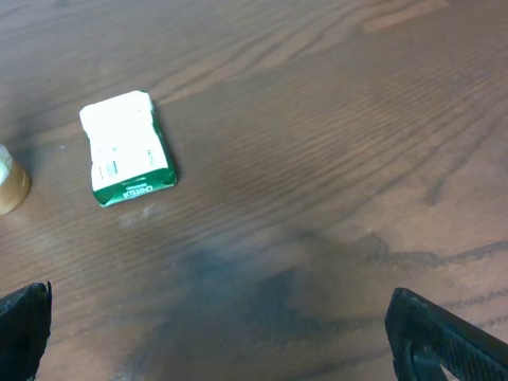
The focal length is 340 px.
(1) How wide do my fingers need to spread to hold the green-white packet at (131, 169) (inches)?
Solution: About 2.0 inches
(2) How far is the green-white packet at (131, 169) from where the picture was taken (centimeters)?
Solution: About 23.4 centimeters
